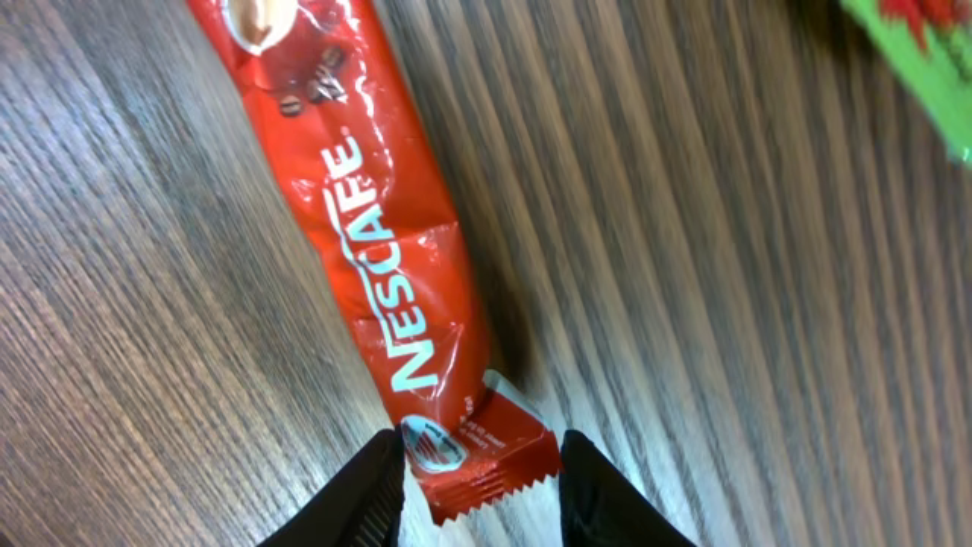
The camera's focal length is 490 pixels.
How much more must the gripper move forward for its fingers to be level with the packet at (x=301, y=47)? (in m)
0.013

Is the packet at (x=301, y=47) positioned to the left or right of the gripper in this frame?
left

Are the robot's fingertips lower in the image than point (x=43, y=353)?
yes

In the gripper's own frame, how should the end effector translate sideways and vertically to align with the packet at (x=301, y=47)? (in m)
0.028 left, 0.071 up

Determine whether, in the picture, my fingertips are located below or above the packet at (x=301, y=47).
below

